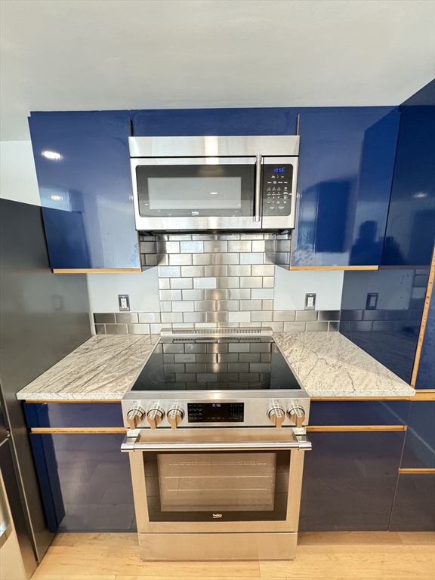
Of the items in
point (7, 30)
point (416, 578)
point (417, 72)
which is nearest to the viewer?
point (7, 30)

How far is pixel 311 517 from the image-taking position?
1.25 meters

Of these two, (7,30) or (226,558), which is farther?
(226,558)

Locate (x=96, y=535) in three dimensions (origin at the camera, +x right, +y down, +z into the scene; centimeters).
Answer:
(-68, 137, 134)

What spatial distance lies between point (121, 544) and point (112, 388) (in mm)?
939

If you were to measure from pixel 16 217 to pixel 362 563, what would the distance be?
2.41m

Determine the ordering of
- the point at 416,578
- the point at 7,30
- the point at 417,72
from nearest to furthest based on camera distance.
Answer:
the point at 7,30 < the point at 417,72 < the point at 416,578

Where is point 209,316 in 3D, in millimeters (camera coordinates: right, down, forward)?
(-57, 191, 1720)

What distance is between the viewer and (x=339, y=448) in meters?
1.18

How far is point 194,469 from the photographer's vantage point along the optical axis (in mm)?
1136

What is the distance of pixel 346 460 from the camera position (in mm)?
1194

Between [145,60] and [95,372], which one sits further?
[95,372]

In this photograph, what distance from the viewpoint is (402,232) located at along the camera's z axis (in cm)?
121

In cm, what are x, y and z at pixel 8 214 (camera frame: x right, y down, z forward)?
(-93, -34, 108)

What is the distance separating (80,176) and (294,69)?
1125 mm

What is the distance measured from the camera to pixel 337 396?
3.65 feet

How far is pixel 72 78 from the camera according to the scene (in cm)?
101

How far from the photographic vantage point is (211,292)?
1.68 meters

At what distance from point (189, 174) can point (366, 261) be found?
42.8 inches

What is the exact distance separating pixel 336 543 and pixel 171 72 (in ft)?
7.97

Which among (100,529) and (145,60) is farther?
(100,529)

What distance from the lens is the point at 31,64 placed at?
925 mm

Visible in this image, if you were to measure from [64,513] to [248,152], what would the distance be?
209 centimetres
